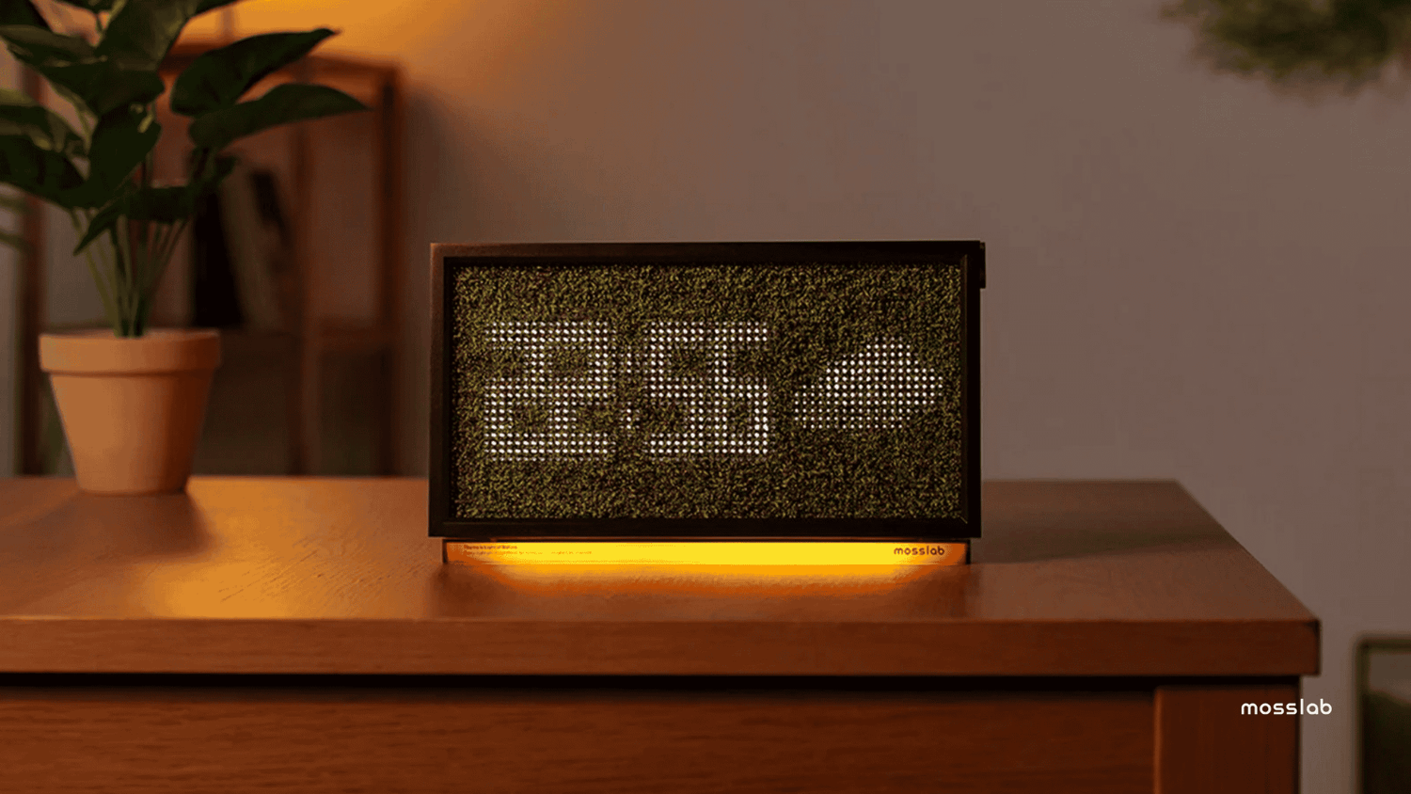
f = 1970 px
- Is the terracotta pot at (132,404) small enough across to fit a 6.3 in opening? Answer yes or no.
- yes
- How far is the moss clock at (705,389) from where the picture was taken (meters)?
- About 0.972 m from the camera.
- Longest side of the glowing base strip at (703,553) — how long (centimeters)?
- around 25.3 cm
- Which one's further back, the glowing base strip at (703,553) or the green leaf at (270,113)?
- The green leaf, it's more distant.
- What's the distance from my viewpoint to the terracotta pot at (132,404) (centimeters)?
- 119.3 cm or so.
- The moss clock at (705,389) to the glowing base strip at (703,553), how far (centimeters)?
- Straight line: 8.1 cm.
